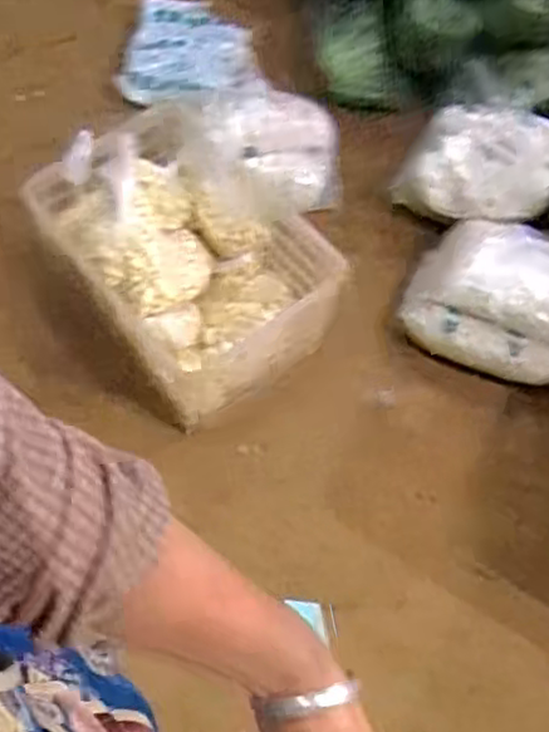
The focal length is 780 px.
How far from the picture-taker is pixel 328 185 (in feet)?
4.873

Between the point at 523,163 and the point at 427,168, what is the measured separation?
157 mm

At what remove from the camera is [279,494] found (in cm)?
128.0

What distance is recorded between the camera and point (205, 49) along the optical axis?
1677 millimetres

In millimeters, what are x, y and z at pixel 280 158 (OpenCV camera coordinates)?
(4, -365, 1442)

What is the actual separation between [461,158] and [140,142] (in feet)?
1.822

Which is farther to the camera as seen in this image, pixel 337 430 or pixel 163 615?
pixel 337 430

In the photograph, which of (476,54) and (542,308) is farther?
(476,54)

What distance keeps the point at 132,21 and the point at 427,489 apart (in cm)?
113.1

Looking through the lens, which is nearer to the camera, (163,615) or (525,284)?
(163,615)

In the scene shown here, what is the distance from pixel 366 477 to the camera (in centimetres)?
131.4

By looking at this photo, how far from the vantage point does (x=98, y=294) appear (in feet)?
4.132

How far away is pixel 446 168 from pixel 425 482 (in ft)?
1.760

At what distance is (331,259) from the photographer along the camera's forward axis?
52.41 inches

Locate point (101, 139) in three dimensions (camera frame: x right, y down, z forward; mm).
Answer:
(-303, -385, 1354)

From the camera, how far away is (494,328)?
4.405ft

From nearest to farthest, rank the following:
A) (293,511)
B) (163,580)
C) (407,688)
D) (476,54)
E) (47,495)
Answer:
(47,495), (163,580), (407,688), (293,511), (476,54)

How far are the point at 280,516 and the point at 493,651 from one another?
1.236 ft

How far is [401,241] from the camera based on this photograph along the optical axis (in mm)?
1526

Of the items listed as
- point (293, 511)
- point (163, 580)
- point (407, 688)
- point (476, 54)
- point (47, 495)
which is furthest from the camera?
point (476, 54)

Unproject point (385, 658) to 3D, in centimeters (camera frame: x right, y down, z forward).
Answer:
(16.3, 44.0, 115.2)

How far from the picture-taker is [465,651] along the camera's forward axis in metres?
1.181

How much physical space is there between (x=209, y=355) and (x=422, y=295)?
38.3 cm
